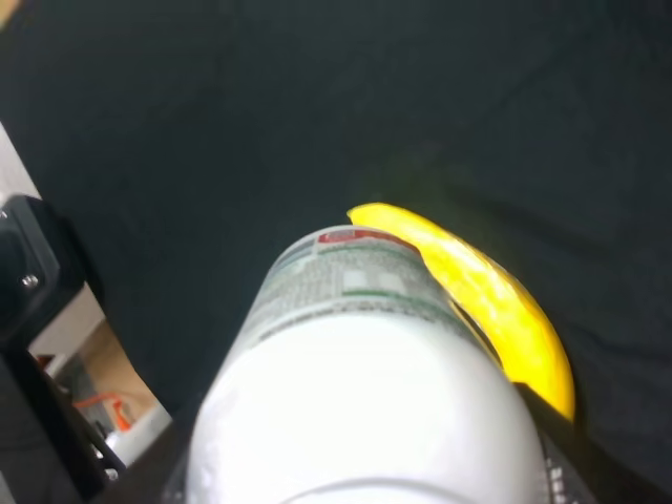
(1) Which object lies further away from the lens, the spot at pixel (593, 270) or the spot at pixel (225, 188)? Format: JSON
Solution: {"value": "spot at pixel (225, 188)"}
(2) Which of the two, the spot at pixel (112, 35) or the spot at pixel (403, 106), is further from the camera? Format: JSON
Solution: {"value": "spot at pixel (112, 35)"}
(3) checking depth order, the spot at pixel (104, 460) or the spot at pixel (591, 28) nearer the camera? Format: JSON
Solution: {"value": "spot at pixel (591, 28)"}
(4) depth of the spot at pixel (79, 110)
(in centimeters) Format: JSON
Solution: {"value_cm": 56.4}
